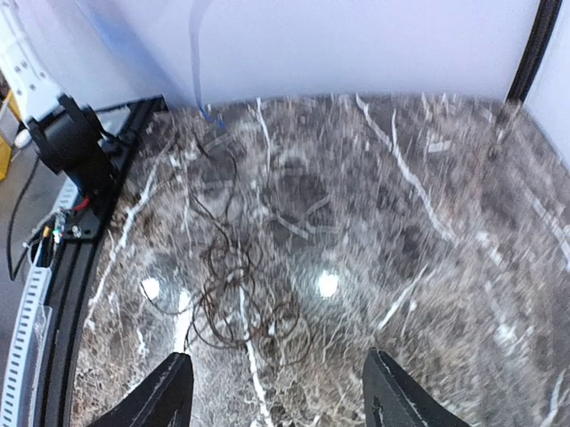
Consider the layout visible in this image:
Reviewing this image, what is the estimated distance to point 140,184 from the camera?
0.399 metres

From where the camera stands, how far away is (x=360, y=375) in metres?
0.240

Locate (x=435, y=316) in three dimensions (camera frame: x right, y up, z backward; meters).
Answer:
(0.156, -0.100, -0.260)

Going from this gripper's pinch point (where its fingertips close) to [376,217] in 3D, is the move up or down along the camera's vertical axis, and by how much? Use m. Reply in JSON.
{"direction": "up", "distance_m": 0.048}

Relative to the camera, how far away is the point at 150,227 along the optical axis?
0.355 m

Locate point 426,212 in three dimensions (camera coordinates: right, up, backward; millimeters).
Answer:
(175, 2, -328)

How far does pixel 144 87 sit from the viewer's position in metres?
0.518

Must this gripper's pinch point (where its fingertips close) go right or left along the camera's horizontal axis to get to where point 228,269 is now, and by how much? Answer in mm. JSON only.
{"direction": "left", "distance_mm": 51}

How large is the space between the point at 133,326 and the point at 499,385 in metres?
0.378

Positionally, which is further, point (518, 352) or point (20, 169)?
point (20, 169)

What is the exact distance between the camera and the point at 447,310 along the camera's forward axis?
26.2cm

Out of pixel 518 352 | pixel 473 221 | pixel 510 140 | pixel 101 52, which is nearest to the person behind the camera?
pixel 518 352

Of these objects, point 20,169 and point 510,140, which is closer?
point 510,140

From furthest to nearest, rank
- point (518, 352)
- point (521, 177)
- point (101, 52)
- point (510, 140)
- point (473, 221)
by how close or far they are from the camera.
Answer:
point (101, 52)
point (510, 140)
point (521, 177)
point (473, 221)
point (518, 352)

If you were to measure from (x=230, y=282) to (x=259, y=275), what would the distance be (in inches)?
1.23

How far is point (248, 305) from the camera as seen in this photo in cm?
29.0

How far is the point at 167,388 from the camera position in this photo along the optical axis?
73 millimetres

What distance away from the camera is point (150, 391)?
67mm

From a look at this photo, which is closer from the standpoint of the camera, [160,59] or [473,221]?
[473,221]

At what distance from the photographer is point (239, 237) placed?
336 millimetres

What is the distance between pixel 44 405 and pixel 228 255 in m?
0.289

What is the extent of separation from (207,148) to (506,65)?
0.583 metres

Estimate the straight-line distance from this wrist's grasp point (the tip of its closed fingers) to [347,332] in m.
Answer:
0.192

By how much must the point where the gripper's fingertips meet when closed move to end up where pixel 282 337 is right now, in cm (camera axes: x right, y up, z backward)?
(0.5, -6.3, -17.5)

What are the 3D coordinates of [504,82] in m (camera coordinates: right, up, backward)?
(0.466, 0.270, -0.463)

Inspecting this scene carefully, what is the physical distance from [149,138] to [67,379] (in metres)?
0.371

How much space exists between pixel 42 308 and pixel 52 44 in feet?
1.585
